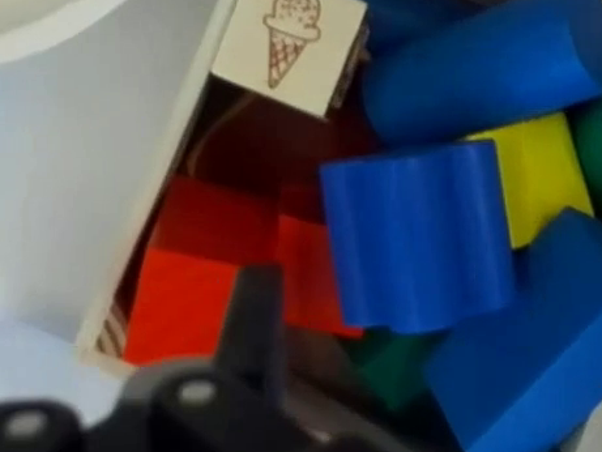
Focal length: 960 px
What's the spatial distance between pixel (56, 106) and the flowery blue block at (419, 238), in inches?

5.2in

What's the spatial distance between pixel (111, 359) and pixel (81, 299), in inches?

2.1in

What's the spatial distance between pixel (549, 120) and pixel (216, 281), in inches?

3.8in

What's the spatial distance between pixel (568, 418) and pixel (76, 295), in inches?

6.1in

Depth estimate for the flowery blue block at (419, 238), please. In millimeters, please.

229mm

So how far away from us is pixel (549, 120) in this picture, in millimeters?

247mm

